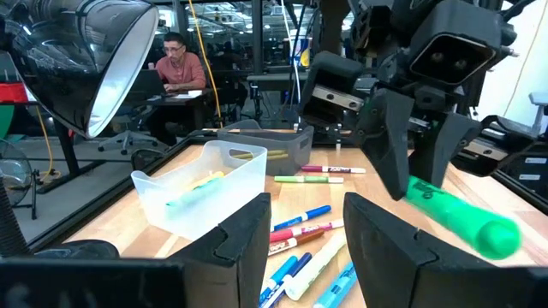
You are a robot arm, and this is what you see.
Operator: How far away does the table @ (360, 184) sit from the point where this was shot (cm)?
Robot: ~54.9 cm
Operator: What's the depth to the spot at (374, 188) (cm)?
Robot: ~52.6 cm
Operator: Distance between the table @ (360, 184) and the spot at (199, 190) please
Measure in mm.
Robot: ~323 mm
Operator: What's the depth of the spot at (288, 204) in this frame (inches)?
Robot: ~18.9 in
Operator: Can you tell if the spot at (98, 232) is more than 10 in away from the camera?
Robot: yes
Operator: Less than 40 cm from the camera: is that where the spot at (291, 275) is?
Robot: yes
